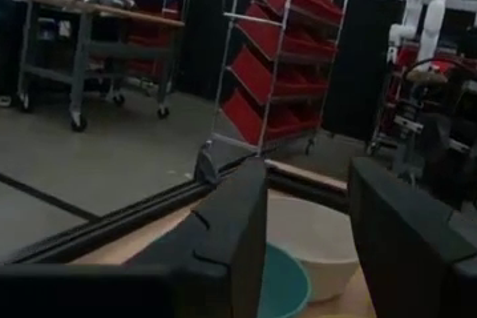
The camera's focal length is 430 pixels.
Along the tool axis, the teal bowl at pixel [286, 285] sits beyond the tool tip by 22.7 cm.
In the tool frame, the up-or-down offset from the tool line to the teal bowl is 24.6 cm down.
